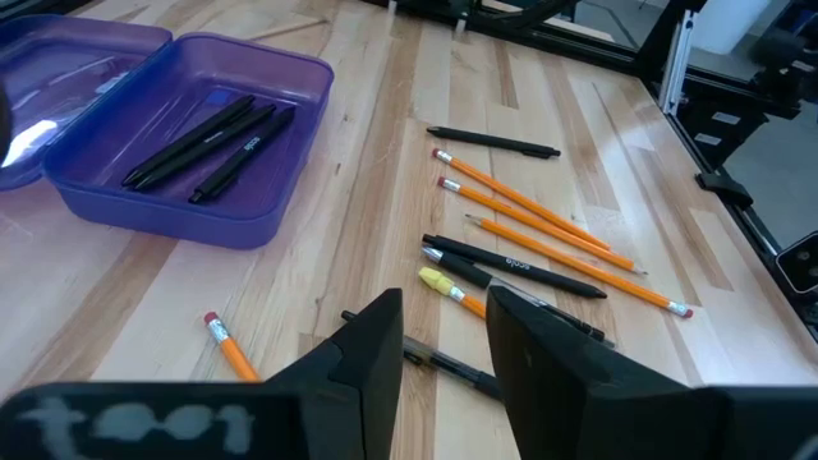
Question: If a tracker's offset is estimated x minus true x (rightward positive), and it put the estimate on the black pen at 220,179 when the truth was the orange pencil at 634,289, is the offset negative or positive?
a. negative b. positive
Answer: a

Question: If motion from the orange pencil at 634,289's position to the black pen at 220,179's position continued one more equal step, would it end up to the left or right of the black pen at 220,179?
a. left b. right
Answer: a

